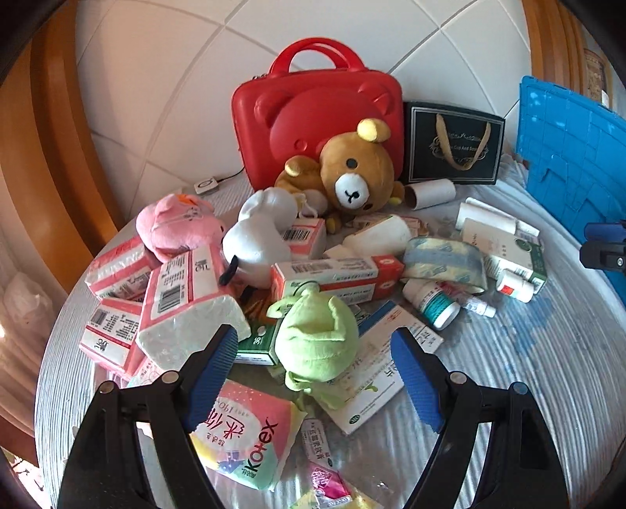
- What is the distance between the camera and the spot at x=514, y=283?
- 21.3 centimetres
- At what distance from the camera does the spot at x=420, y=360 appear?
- 8.3 centimetres
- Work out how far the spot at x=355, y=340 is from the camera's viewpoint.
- 15.7 centimetres
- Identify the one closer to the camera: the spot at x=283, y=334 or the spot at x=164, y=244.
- The spot at x=283, y=334
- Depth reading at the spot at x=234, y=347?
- 10.8 centimetres
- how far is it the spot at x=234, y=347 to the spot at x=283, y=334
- 4.8 centimetres
